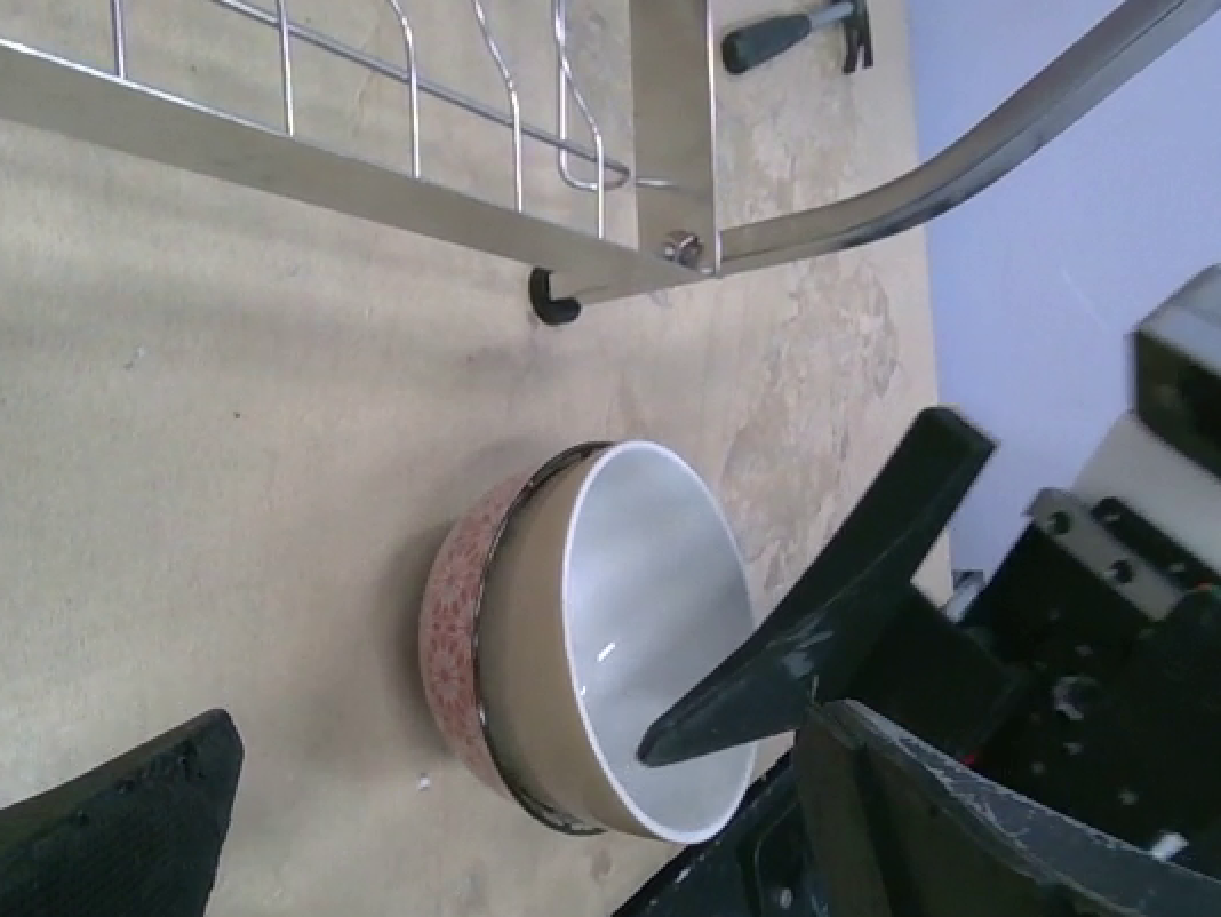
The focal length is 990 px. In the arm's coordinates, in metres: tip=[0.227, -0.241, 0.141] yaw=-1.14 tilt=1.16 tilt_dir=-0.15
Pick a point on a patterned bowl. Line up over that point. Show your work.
Patterned bowl: pixel (460, 572)
Where the gripper would land: (100, 675)
Gap right in the image ≈ 0.078 m
Gap up in the image ≈ 0.026 m
Image right, in the arm's axes = (cos(yaw), sin(yaw)) = (cos(-1.14), sin(-1.14)) = (0.418, -0.909)
Image up, in the arm's axes = (-sin(yaw), cos(yaw)) = (0.909, 0.418)
Move = gap right · image right + gap up · image up = 0.078 · (0.418, -0.909) + 0.026 · (0.909, 0.418) = (0.056, -0.060) m
Target = tip + move = (0.227, -0.241) + (0.056, -0.060) = (0.283, -0.301) m
Distance to move = √(0.056² + (-0.060)²) = 0.082 m
Lined up before moving (within 0.02 m)? 0.082 ≥ 0.02, so no
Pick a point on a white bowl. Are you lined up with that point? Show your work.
White bowl: pixel (616, 618)
Where the gripper would land: (100, 675)
Gap right in the image ≈ 0.151 m
Gap up in the image ≈ 0.012 m
Image right, in the arm's axes = (cos(yaw), sin(yaw)) = (cos(-1.14), sin(-1.14)) = (0.418, -0.909)
Image up, in the arm's axes = (-sin(yaw), cos(yaw)) = (0.909, 0.418)
Move = gap right · image right + gap up · image up = 0.151 · (0.418, -0.909) + 0.012 · (0.909, 0.418) = (0.074, -0.132) m
Target = tip + move = (0.227, -0.241) + (0.074, -0.132) = (0.301, -0.373) m
Distance to move = √(0.074² + (-0.132)²) = 0.151 m
Lined up (within 0.02 m)? 0.151 ≥ 0.02, so no
